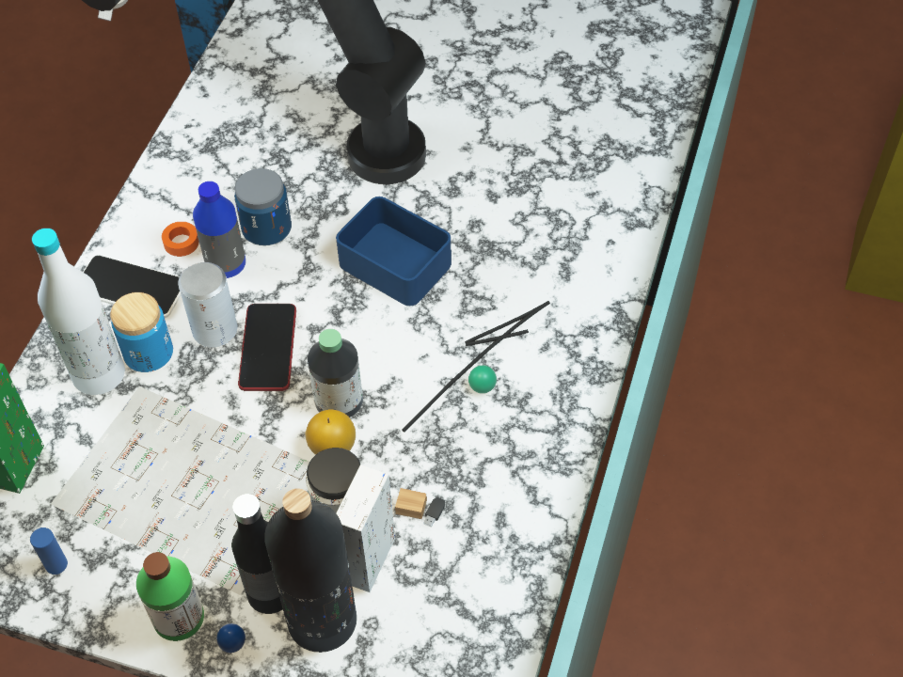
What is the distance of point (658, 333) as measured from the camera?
1781 millimetres

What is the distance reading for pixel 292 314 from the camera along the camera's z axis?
1.98m

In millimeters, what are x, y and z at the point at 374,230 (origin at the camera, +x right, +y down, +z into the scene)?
(-117, -165, 2079)

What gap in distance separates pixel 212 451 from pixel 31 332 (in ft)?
4.61

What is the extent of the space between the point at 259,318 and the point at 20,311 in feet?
4.47

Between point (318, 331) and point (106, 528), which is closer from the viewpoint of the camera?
point (106, 528)

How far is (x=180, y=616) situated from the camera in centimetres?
164.9

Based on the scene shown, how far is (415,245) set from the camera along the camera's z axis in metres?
2.06

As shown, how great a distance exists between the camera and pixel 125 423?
1.89 metres

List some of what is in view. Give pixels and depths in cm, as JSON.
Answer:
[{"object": "block", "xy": [411, 503], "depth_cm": 178.6}]

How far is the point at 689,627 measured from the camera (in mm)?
2669

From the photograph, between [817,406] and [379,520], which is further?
[817,406]

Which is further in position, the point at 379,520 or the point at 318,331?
the point at 318,331

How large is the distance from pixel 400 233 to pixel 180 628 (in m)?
0.70

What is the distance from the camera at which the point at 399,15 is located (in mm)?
2365

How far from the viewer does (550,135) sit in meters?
2.19

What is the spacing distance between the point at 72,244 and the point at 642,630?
161.9 cm

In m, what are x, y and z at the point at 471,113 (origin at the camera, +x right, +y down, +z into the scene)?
(0.033, -0.369, 2.226)
